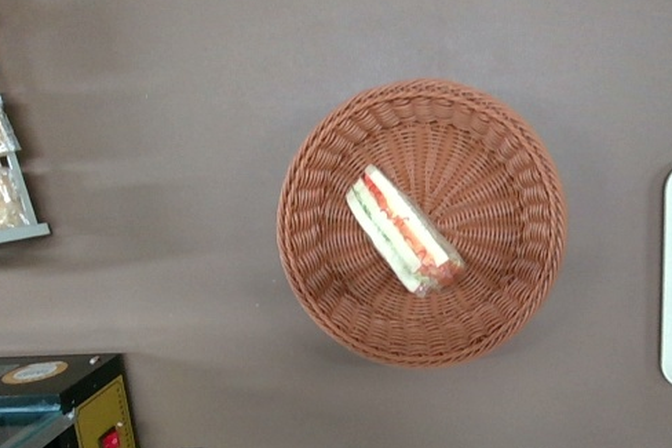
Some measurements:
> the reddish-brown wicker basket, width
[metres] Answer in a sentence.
The real-world width of the reddish-brown wicker basket is close to 0.288 metres.
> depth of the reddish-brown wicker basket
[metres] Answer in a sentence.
The distance between the lens and the reddish-brown wicker basket is 0.561 metres.
